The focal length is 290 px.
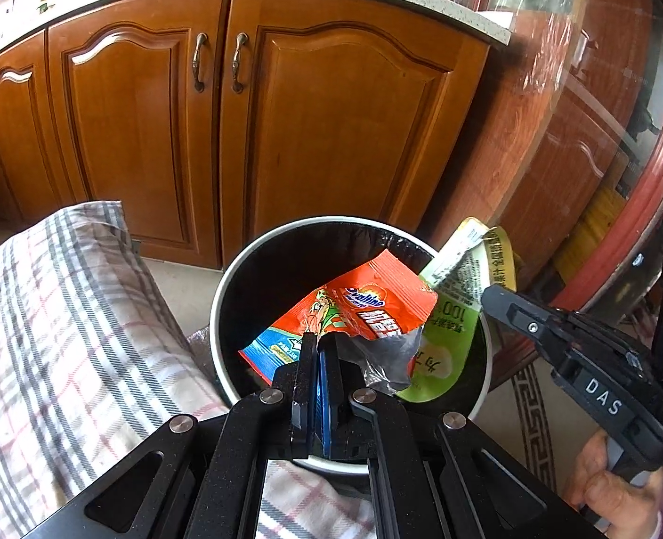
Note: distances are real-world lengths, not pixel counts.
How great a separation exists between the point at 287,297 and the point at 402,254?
11.1 cm

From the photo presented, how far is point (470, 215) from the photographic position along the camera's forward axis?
1.820 ft

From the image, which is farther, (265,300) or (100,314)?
(265,300)

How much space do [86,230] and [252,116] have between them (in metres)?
0.361

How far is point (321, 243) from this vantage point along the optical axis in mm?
255

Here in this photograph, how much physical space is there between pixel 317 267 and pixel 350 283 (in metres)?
0.133

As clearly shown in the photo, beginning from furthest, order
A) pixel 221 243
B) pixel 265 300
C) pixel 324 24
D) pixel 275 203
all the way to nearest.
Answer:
pixel 221 243, pixel 275 203, pixel 324 24, pixel 265 300

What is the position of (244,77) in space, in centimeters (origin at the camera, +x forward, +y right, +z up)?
(39.9, -14.3, 32.7)

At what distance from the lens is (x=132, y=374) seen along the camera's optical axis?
136 millimetres

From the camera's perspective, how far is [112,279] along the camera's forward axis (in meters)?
0.181

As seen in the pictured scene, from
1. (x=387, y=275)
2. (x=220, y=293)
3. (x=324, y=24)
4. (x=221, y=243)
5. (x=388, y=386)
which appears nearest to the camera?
(x=388, y=386)

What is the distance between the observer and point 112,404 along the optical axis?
4.82 inches

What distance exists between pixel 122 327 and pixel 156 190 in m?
0.530

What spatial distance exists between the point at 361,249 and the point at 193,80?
42.7 centimetres

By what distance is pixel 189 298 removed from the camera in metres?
0.705

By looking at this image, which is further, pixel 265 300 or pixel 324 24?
pixel 324 24

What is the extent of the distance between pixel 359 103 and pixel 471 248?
0.402 m

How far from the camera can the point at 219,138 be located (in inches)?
19.19

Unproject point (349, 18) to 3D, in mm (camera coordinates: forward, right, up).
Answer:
(330, 36, 394)

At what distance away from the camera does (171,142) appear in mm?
476

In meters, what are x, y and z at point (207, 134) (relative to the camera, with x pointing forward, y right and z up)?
(0.471, -0.232, 0.257)

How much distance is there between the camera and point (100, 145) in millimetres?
452

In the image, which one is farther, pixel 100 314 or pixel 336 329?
pixel 100 314
